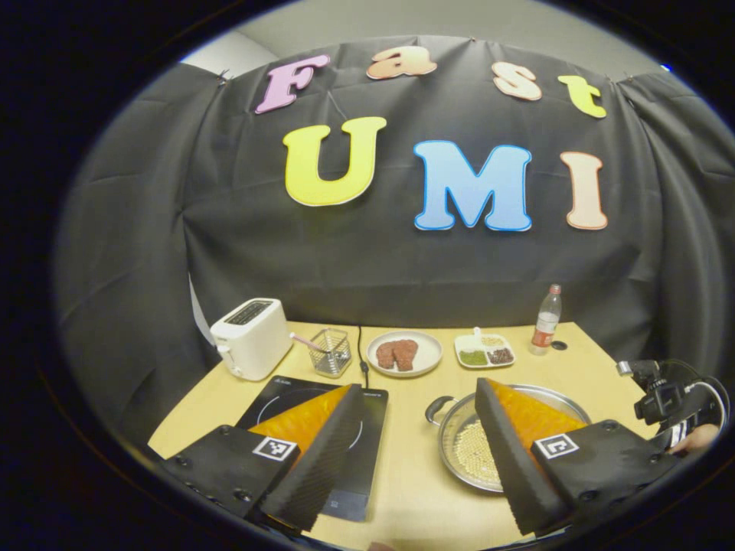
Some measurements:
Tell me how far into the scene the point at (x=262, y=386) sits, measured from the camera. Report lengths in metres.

approx. 0.562 metres

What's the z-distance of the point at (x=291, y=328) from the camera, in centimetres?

approx. 87.4 centimetres

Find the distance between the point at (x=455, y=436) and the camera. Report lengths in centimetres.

approx. 32.1 centimetres

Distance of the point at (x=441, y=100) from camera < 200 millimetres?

nope

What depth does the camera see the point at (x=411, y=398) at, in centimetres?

approx. 48.7 centimetres

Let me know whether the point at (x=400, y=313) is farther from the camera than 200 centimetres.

nope

